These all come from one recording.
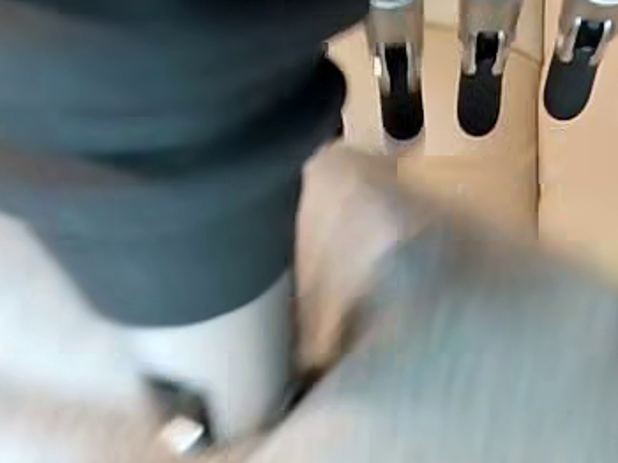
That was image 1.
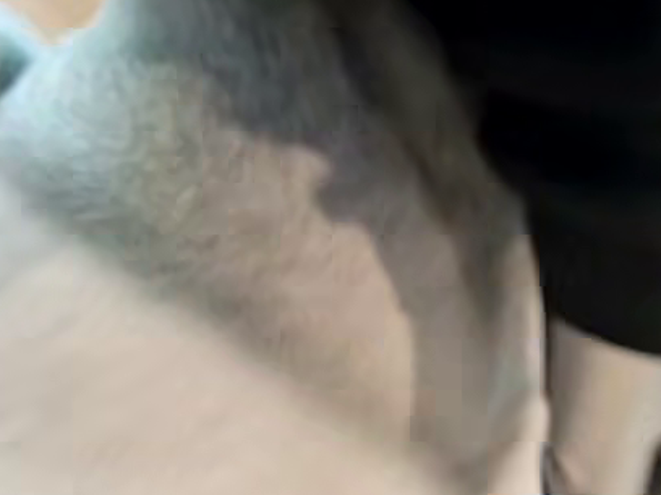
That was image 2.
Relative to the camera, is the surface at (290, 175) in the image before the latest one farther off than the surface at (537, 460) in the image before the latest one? no
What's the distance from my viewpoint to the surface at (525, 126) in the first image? I'd say 56.7 cm.
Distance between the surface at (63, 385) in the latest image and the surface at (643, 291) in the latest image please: roughly 7.0 cm
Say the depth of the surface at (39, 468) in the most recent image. 6.3 cm.
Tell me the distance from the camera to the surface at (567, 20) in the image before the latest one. It's 13.0 cm away.
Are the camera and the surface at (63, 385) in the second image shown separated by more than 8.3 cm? no
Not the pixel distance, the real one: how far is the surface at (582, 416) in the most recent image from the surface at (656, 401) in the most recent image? Approximately 1.2 cm.
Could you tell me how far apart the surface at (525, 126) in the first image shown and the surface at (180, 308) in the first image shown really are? About 56.0 cm, straight-line.
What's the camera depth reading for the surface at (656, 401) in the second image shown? That's 6.7 cm.
